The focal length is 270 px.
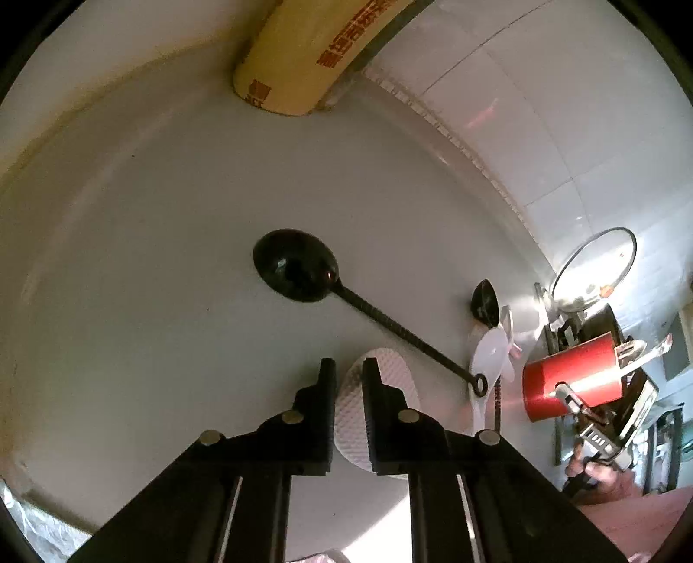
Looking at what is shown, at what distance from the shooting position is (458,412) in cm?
17.4

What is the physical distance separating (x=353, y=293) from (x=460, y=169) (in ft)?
1.09

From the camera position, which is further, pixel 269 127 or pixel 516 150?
pixel 516 150

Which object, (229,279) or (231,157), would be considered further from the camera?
(231,157)

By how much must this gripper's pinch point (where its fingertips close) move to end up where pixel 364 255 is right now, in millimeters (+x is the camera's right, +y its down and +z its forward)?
(13, -62, 44)

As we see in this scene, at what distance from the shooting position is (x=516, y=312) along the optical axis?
0.33 metres

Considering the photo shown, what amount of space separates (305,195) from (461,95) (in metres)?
0.29

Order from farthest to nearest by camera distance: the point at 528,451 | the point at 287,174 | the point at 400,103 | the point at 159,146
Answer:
the point at 400,103, the point at 528,451, the point at 287,174, the point at 159,146

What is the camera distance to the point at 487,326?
0.24 meters

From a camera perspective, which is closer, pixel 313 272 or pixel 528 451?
pixel 313 272

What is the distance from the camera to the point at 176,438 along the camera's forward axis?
0.08 metres

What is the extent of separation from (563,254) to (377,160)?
547mm

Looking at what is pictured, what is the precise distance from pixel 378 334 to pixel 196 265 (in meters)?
0.11

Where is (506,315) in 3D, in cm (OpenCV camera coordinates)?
(20.5, 2.5, 29.4)

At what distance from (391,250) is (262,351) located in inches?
4.90

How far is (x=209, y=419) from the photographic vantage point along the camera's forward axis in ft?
0.28

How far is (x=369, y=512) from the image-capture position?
10.5 cm

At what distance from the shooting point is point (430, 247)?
0.768 ft

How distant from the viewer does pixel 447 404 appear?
169 millimetres

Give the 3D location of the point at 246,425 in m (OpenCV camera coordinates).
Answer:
(-0.041, 0.053, 0.095)

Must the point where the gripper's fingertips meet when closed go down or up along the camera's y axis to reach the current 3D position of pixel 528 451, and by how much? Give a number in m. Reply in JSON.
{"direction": "down", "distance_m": 0.162}

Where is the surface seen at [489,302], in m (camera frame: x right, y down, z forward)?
(0.142, 0.006, 0.237)

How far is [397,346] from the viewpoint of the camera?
0.532 feet

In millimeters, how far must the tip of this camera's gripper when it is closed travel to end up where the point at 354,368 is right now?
6

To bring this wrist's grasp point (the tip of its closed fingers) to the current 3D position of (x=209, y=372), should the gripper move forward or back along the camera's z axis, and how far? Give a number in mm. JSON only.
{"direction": "back", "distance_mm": 36}

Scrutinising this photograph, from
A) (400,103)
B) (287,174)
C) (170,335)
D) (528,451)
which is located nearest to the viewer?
(170,335)
